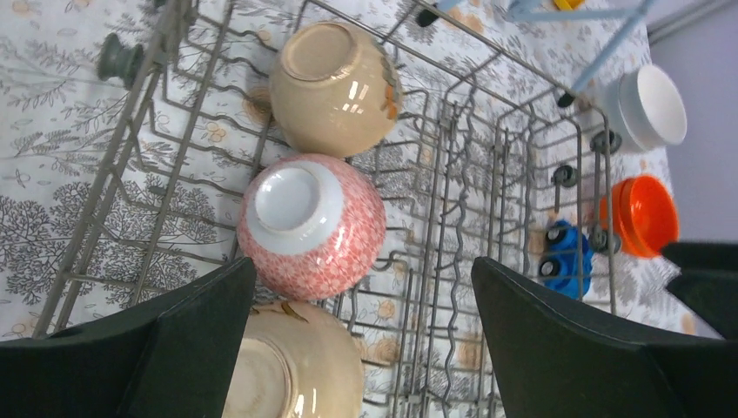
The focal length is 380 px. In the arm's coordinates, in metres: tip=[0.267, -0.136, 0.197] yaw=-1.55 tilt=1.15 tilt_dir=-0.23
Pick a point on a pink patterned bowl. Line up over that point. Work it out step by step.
Pink patterned bowl: at (311, 224)
Going straight down, the gripper lands at: (282, 273)
Error right in the picture ≈ 0.010 m
Error up in the picture ≈ 0.030 m
Picture right, in the arm's axes = (cos(yaw), sin(yaw)) = (cos(-1.55), sin(-1.55)) = (0.021, -1.000)
Picture up, in the arm's axes = (-sin(yaw), cos(yaw)) = (1.000, 0.021)
Move = error right · picture right + error up · picture up = 0.010 · (0.021, -1.000) + 0.030 · (1.000, 0.021) = (0.030, -0.009) m
Target = tip + move = (0.267, -0.136) + (0.030, -0.009) = (0.297, -0.145) m
Distance to move = √(0.030² + (-0.009)²) = 0.031 m
Lined up before the move (within 0.02 m)? 0.031 ≥ 0.02, so no
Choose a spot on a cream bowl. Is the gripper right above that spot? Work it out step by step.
Cream bowl: at (334, 78)
Going straight down, the gripper lands at: (282, 273)
Error right in the picture ≈ 0.022 m
Error up in the picture ≈ 0.135 m
Picture right, in the arm's axes = (cos(yaw), sin(yaw)) = (cos(-1.55), sin(-1.55)) = (0.021, -1.000)
Picture up, in the arm's axes = (-sin(yaw), cos(yaw)) = (1.000, 0.021)
Move = error right · picture right + error up · picture up = 0.022 · (0.021, -1.000) + 0.135 · (1.000, 0.021) = (0.135, -0.019) m
Target = tip + move = (0.267, -0.136) + (0.135, -0.019) = (0.402, -0.155) m
Distance to move = √(0.135² + (-0.019)²) = 0.136 m
Lined up (within 0.02 m)? 0.136 ≥ 0.02, so no
